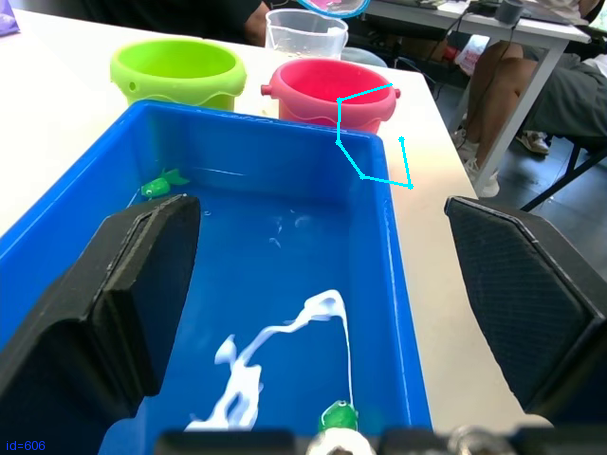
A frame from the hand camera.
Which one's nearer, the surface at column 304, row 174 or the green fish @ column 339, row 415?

That's the green fish @ column 339, row 415.

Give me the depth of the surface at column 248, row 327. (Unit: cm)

Close to 23 cm.

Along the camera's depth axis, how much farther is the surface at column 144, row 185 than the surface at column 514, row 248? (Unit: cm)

Estimated 22 cm.

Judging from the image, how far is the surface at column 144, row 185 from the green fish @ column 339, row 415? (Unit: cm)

The distance is about 22 cm.

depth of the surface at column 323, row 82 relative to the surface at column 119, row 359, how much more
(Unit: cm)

Close to 33 cm.

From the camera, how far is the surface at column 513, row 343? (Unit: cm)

7 cm, roughly.

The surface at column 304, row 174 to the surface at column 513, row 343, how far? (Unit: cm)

~25 cm

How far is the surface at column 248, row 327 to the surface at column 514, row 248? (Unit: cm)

Around 18 cm, point to point.

